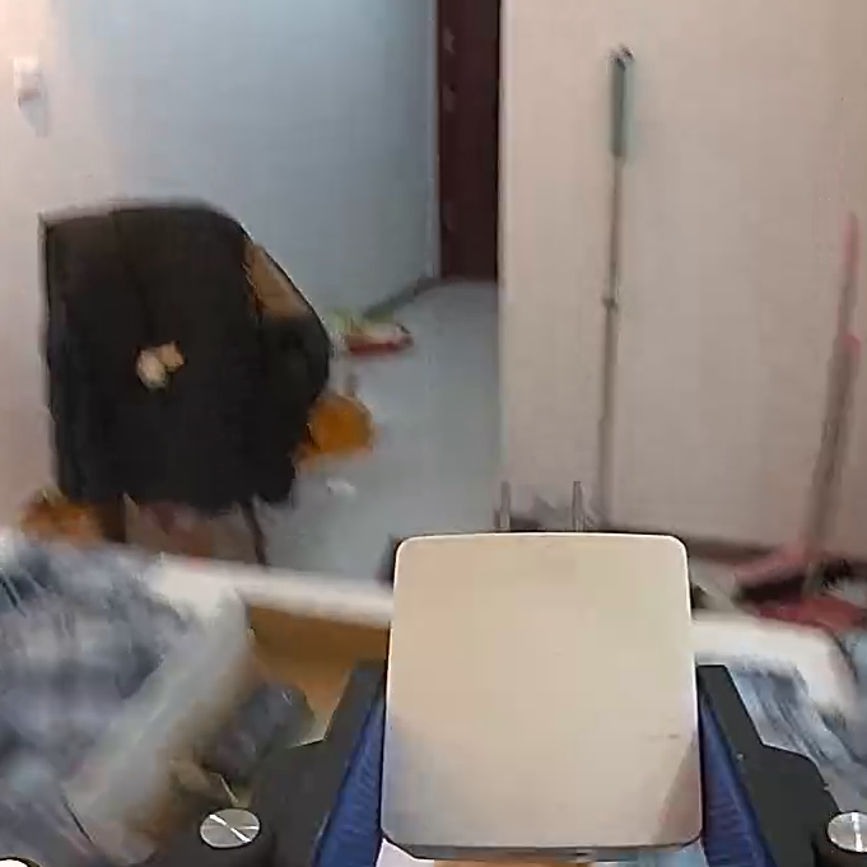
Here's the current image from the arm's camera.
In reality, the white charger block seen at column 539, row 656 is 4.4 cm wide.
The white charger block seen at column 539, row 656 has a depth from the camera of 11.1 cm.
